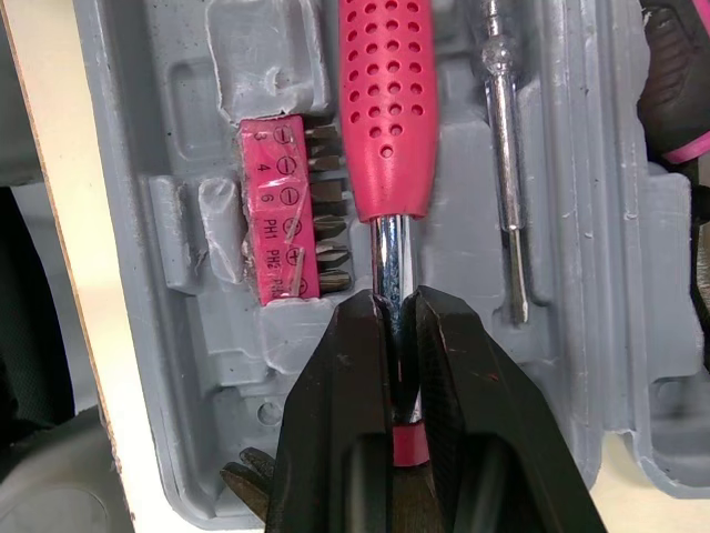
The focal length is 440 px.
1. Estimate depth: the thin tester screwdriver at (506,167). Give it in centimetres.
10.9 cm.
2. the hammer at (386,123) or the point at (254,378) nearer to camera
The hammer at (386,123).
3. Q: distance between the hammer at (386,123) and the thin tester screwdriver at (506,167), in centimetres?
3.5 cm.
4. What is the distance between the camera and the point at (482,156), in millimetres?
111 mm.
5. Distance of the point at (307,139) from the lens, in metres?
0.114 m.
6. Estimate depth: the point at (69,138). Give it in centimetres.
13.1 cm.
